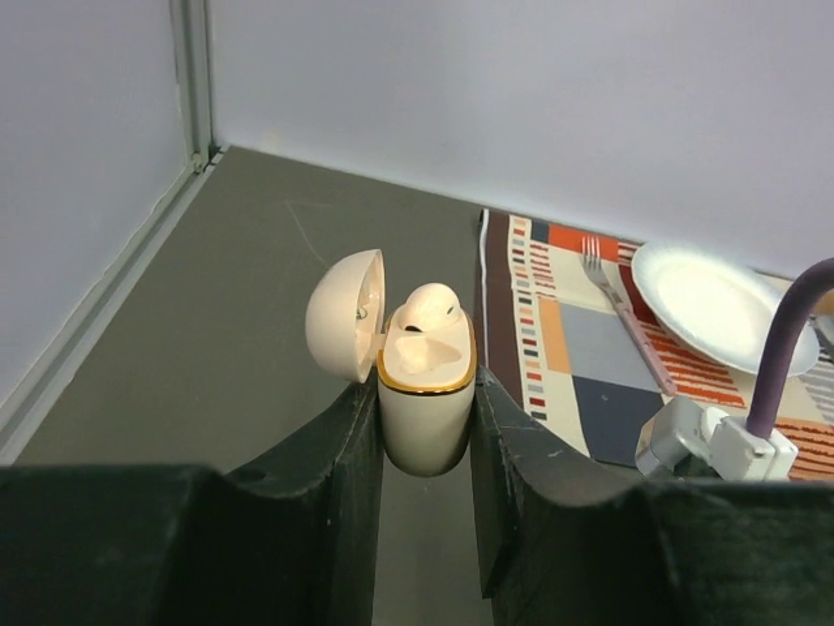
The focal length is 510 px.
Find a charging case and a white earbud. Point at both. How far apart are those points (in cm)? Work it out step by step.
Charging case: at (424, 368), depth: about 11.8 cm
White earbud: at (433, 305), depth: about 13.3 cm
Gap in the image plane: about 1.5 cm
Depth gap = 13.3 - 11.8 = 1.5 cm
Straight-line distance = sqrt(gap in the image plane^2 + depth gap^2) = sqrt(1.5^2 + 1.5^2) = 2.1 cm
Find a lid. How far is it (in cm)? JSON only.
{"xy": [345, 307], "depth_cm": 11.3}
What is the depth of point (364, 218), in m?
0.574
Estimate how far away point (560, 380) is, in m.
0.466
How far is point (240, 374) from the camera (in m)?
0.392
